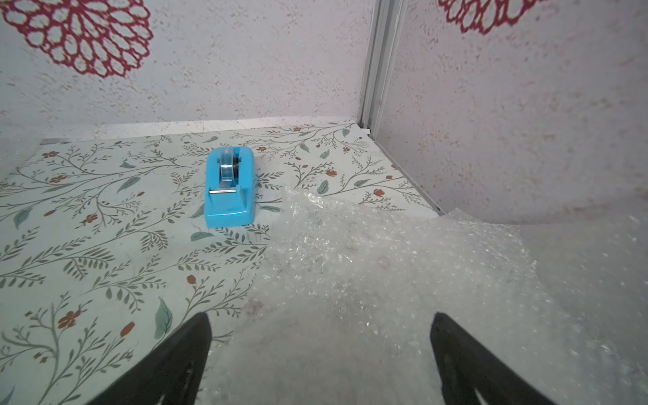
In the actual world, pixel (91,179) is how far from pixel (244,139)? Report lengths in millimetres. 207 millimetres
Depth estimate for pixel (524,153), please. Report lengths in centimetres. 24 centimetres
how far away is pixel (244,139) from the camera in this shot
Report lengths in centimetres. 40 centimetres
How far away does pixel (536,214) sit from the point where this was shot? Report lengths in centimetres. 24 centimetres
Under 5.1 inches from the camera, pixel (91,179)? no
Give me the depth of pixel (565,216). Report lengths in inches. 9 inches
